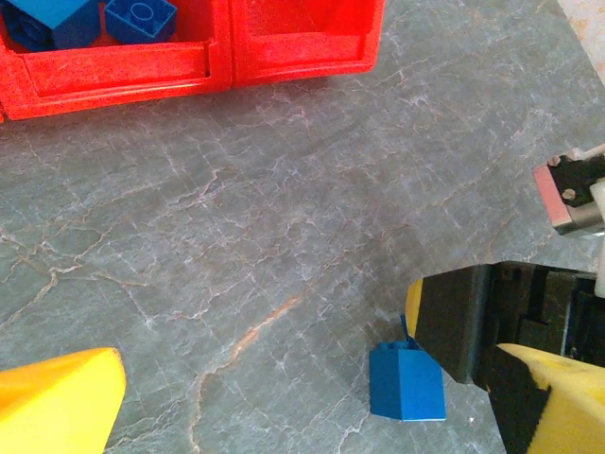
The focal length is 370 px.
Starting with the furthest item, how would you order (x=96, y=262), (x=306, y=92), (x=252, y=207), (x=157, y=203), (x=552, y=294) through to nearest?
(x=306, y=92) > (x=252, y=207) > (x=157, y=203) > (x=96, y=262) > (x=552, y=294)

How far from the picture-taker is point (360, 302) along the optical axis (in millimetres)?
253

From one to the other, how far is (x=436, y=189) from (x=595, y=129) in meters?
0.30

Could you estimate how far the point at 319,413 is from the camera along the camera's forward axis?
219mm

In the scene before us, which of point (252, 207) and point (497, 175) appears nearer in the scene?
point (252, 207)

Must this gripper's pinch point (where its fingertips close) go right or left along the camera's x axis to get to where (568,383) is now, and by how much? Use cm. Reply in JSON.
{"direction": "right", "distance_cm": 5.0}

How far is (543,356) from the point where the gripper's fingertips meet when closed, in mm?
55

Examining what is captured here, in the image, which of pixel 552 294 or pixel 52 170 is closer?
pixel 552 294

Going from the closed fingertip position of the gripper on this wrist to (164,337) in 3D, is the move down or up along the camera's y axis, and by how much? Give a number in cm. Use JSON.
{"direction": "down", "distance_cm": 2.4}

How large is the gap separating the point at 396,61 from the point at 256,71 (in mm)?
174

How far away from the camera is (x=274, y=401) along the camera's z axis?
0.21 metres

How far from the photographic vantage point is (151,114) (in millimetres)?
237

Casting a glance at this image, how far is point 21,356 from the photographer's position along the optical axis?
0.17 m

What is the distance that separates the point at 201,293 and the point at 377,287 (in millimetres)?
121

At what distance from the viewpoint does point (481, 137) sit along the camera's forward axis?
36.2 centimetres

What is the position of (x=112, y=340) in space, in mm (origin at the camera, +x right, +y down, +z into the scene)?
(-95, 58, 190)

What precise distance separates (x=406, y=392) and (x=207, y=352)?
0.12 meters

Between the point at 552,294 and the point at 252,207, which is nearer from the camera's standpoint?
the point at 552,294

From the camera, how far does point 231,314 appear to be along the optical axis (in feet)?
0.71

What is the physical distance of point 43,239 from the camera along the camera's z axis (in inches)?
7.56

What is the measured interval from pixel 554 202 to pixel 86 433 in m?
0.21

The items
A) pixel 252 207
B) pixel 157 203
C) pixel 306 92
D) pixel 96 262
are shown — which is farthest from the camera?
pixel 306 92

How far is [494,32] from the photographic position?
435mm

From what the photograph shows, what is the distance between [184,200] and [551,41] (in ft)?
1.74

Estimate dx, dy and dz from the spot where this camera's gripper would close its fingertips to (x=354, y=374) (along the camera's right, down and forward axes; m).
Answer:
(0.035, 0.058, 0.141)

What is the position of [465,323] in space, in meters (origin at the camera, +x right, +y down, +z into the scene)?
(0.082, 0.047, 0.181)

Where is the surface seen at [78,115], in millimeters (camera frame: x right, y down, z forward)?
(-130, -67, 219)
